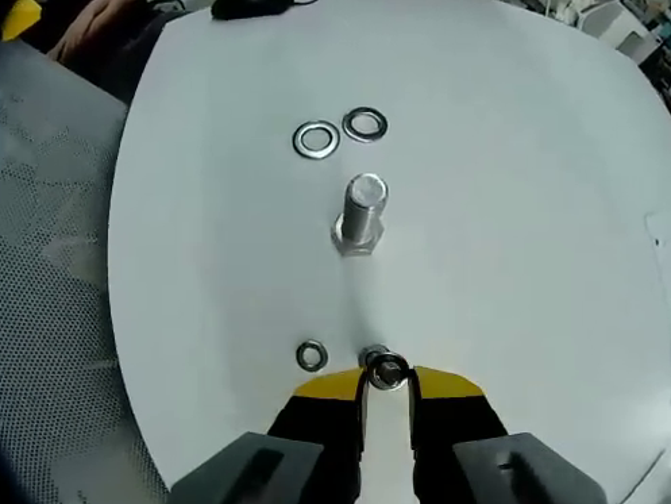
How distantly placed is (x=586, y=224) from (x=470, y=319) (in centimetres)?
16.0

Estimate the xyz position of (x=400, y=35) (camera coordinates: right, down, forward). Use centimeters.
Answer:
(6.2, -23.7, 24.1)

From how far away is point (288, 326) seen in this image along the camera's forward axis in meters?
0.165

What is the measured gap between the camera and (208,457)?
5.51 inches

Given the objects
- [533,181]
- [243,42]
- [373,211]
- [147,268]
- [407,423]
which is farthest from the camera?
[243,42]

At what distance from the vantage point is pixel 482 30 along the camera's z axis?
26.1 centimetres

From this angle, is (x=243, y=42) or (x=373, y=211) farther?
(x=243, y=42)

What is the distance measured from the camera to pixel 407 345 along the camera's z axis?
162 mm

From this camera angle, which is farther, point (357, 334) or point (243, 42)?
point (243, 42)

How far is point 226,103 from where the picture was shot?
0.687 feet

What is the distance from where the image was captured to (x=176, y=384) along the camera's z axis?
0.153 meters

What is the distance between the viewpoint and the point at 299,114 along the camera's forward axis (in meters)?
0.206

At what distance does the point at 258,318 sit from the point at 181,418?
94 millimetres

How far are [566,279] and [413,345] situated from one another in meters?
0.142

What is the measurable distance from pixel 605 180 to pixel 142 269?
448mm

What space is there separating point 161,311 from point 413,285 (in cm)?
16.9

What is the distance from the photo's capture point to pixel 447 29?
0.253 meters

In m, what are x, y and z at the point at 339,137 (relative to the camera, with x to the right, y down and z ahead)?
(0.001, -0.085, 0.199)

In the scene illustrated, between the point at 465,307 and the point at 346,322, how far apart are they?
77 mm

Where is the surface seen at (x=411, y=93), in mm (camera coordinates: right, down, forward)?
(62, -138, 215)

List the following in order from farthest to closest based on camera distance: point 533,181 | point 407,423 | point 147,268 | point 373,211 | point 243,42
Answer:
point 243,42
point 533,181
point 147,268
point 407,423
point 373,211

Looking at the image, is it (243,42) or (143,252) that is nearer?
(143,252)

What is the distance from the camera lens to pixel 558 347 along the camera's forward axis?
6.27 inches
